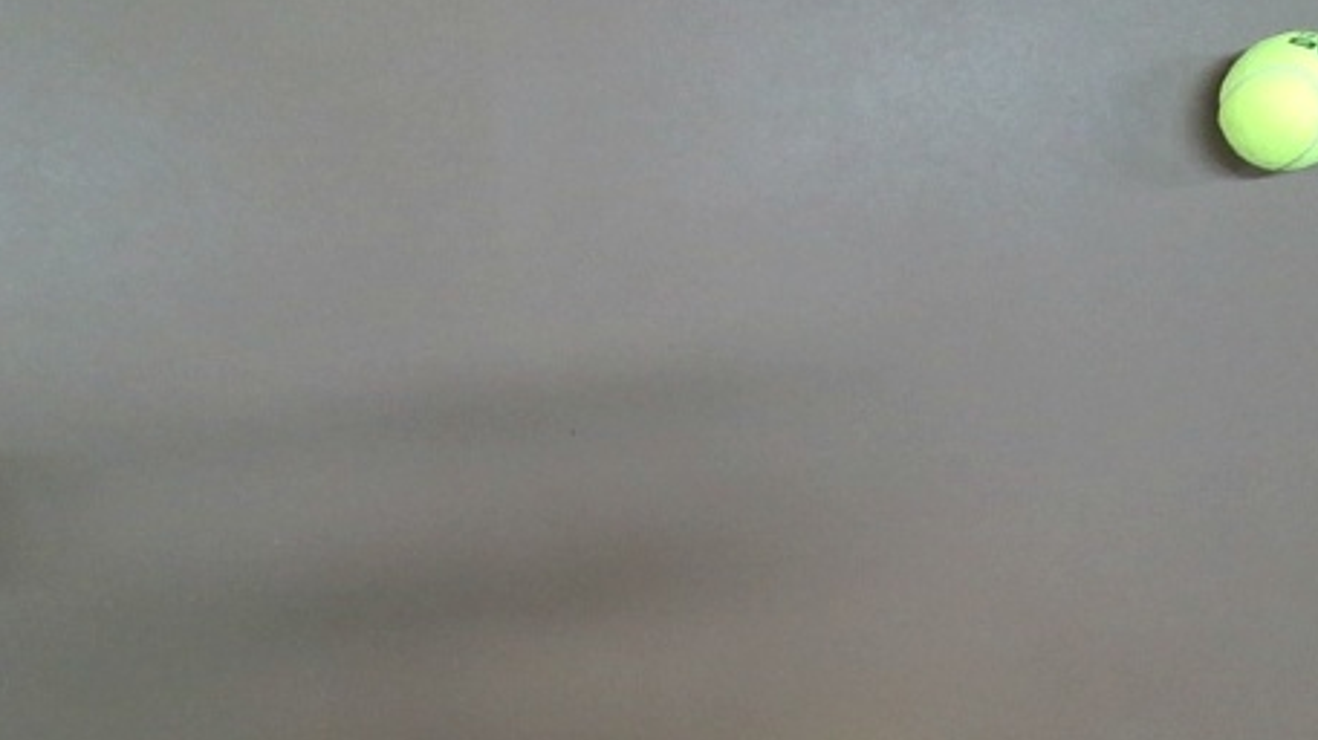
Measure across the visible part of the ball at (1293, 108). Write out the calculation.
Physical size ≈ 6.5 cm
Endpoints: (1270, 37), (1312, 164)
Size in the image = √((1312 − 1270)² + (164 − 37)²) = 134 px
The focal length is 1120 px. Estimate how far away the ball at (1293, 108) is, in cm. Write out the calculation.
Depth = focal length × physical size ÷ size in the image = 1120 × 6.5 ÷ 134 = 54.3 cm
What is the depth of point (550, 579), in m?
0.660
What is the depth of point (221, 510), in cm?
65.7
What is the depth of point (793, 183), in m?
0.608
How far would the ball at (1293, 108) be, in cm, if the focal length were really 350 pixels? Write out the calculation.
Depth = focal length × physical size ÷ size in the image = 350 × 6.5 ÷ 134 = 17.0 cm
